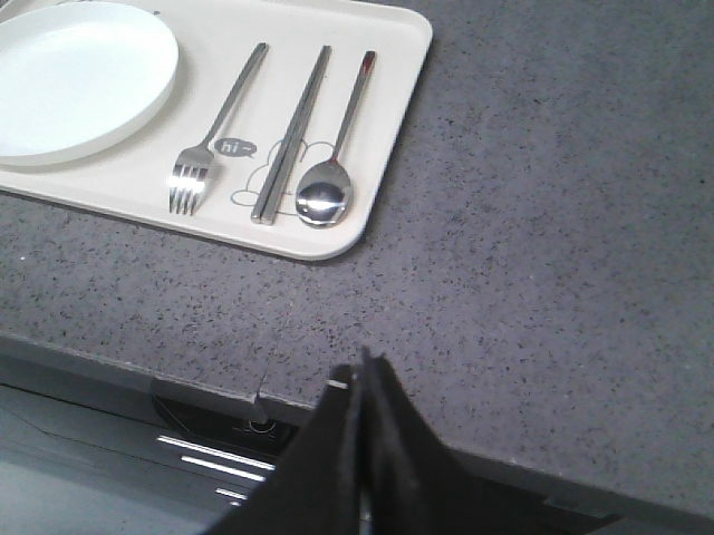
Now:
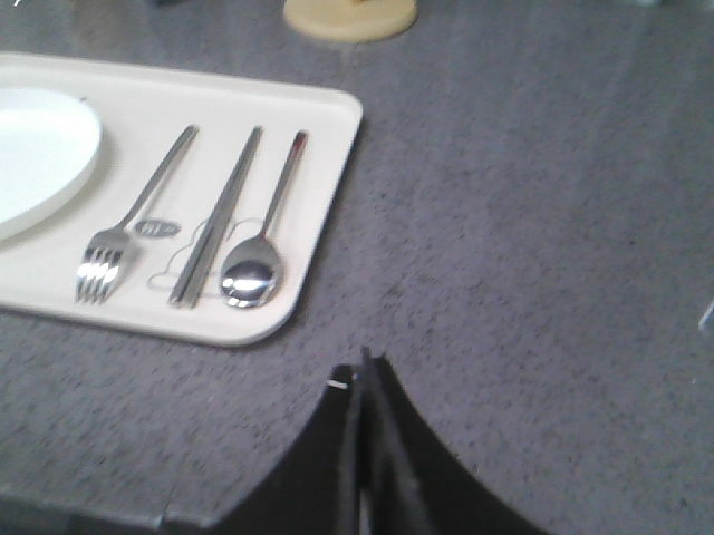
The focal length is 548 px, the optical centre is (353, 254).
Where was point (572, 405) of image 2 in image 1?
[621, 333]
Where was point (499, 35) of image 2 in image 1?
out of view
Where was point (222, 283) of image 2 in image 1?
[297, 203]
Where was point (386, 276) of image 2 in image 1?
[451, 204]
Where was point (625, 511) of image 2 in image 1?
[659, 428]
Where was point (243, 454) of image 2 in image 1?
[319, 355]
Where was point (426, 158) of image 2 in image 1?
[497, 84]
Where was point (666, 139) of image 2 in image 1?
out of view
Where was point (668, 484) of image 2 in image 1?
[703, 409]
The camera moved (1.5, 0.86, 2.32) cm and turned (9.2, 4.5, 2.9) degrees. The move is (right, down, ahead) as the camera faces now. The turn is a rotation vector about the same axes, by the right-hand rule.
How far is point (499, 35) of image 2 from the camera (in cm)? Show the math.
In image 1: out of view, so can't triangulate
Depth by eye ≈ 57.2 cm
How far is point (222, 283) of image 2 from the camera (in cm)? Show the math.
In image 1: (297, 203)
Lens distortion: small
Corrected for the turn = (297, 203) rotated by (-9.2, -4.5, -2.9) degrees = (253, 295)
Parallax in x = 253 - 222 = 31 px
Pixels from centre = 253 - 353 = -100 px
Depth = (focal length × move right - pixels from centre × move ahead) / parallax = (548 × 1.5 - (-100) × 2.32) / 31 = (822 - (-232)) / 31 = 1054 / 31 = 34.0 cm
